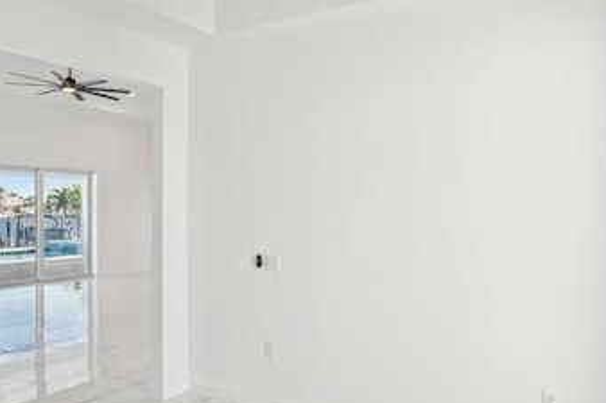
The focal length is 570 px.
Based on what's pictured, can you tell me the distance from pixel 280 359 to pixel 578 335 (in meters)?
1.93

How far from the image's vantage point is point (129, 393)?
14.2 feet

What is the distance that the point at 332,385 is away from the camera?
3617 millimetres

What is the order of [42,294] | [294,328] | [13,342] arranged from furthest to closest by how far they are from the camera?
[42,294]
[13,342]
[294,328]

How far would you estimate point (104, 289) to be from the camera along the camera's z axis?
9.21 meters

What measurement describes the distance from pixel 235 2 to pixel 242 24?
0.18 metres

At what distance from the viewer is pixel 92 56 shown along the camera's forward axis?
3.74m

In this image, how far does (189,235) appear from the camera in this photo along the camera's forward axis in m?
4.39

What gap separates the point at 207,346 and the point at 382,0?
2.73 metres

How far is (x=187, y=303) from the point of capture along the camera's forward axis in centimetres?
439

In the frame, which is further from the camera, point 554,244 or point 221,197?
point 221,197

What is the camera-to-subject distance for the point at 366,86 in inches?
137

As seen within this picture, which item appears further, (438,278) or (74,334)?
(74,334)

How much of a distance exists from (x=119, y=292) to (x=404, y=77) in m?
6.83

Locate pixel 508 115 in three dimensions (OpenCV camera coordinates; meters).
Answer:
(1.09, -0.46, 2.96)

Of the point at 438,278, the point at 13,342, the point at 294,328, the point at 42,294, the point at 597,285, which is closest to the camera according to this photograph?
the point at 597,285

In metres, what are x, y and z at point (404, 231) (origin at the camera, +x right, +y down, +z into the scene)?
(0.60, 0.18, 3.32)

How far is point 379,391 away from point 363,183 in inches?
49.9

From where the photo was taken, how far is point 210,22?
397 centimetres

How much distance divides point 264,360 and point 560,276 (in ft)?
6.81

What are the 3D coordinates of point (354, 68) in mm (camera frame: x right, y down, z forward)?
(324, -824, 3532)

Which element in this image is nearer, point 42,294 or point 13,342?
point 13,342

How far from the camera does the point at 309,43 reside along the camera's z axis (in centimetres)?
374
